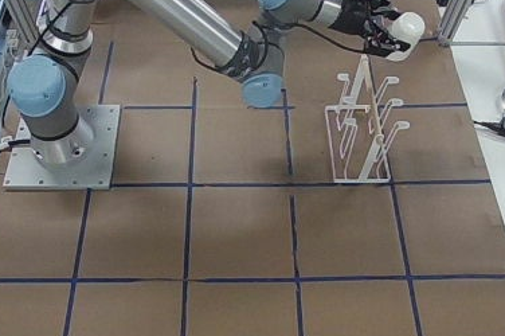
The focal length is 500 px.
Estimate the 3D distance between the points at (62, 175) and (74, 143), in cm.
8.3
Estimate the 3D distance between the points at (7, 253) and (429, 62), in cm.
118.5
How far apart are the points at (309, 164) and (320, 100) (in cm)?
21.0
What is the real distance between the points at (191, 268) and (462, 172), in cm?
68.3
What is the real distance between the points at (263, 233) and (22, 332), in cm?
54.5
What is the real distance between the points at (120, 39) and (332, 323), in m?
0.988
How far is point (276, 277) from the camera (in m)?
1.061
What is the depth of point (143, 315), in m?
1.026
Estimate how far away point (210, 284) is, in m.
1.057
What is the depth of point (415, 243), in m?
1.096
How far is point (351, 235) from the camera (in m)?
1.112
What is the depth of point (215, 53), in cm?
88.0
